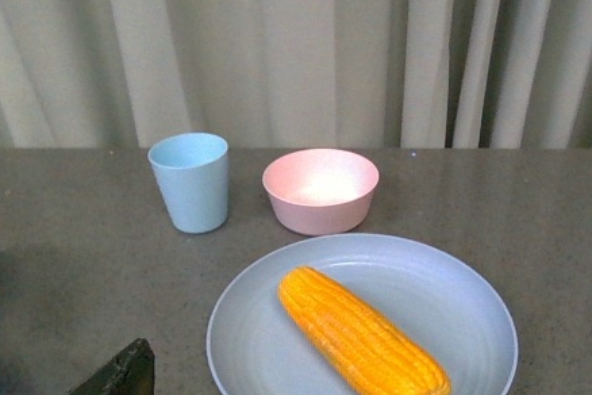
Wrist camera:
Q: Is the corn closer to the image's left edge than to its right edge?
A: no
Q: Which side of the corn do I nudge, left or right, so it ends up farther from the middle of the image?
A: left
